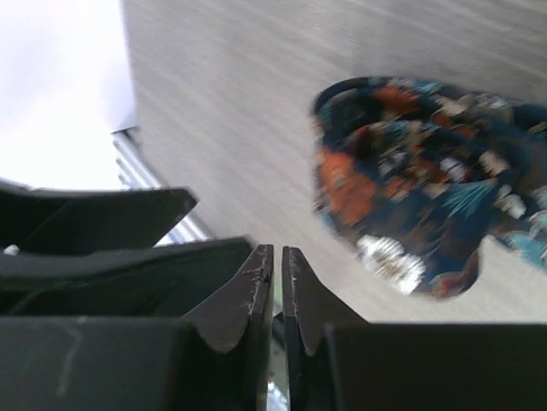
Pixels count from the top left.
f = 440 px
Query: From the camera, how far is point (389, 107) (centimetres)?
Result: 19 centimetres
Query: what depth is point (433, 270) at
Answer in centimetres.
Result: 15 centimetres
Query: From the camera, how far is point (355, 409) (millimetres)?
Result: 31 millimetres
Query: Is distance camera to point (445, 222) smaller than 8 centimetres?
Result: no
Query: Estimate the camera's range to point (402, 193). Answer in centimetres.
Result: 14 centimetres
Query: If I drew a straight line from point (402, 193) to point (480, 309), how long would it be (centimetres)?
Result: 10 centimetres
